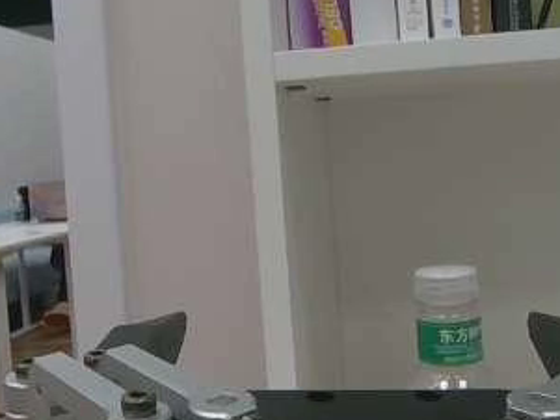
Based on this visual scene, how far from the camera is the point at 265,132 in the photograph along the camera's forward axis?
17.38 inches

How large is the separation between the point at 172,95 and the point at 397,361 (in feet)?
1.078

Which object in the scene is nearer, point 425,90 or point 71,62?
point 425,90

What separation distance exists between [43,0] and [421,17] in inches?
256.85

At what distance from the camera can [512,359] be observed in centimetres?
66.1

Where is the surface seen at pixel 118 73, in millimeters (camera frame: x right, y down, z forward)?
(-158, -134, 715)

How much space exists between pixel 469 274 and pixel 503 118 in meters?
0.237

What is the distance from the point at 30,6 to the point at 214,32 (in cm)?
635.3

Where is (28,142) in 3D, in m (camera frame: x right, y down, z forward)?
(-1.829, -0.502, 5.408)

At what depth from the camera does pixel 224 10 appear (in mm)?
688

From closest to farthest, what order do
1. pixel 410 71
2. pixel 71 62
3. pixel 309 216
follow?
1. pixel 410 71
2. pixel 309 216
3. pixel 71 62

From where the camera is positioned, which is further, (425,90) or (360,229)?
(360,229)

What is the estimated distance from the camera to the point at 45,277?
14.663ft

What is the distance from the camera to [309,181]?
0.549m

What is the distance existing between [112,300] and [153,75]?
0.222m

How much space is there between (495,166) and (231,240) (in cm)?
25.6

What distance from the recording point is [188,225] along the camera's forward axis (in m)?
0.715

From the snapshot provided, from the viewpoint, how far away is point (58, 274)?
4.458 meters

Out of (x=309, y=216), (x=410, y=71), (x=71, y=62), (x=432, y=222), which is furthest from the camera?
(x=71, y=62)

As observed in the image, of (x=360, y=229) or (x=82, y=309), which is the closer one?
(x=360, y=229)

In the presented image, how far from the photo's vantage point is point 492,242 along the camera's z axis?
0.654 m

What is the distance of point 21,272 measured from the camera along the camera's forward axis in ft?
14.177

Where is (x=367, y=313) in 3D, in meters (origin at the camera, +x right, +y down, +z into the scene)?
(0.081, 0.095, 0.681)
